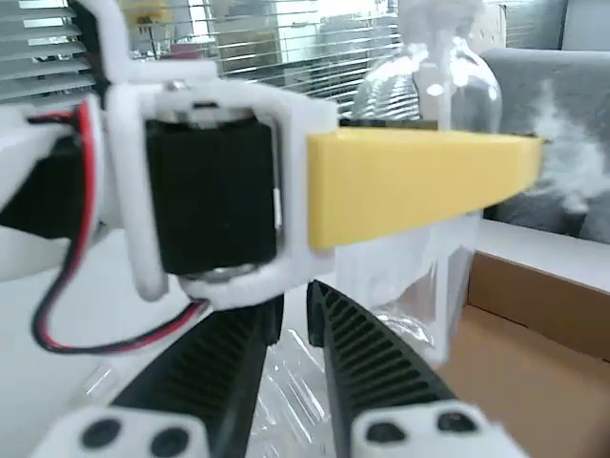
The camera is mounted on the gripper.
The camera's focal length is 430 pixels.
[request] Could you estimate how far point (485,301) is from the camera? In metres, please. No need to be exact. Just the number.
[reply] 0.35
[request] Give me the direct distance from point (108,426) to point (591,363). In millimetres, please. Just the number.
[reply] 323
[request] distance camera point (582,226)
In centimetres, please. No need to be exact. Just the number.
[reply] 46
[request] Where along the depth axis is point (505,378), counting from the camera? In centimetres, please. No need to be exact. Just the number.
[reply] 29
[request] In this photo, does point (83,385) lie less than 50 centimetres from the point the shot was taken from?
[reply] yes
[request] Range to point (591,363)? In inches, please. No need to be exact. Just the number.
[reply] 12
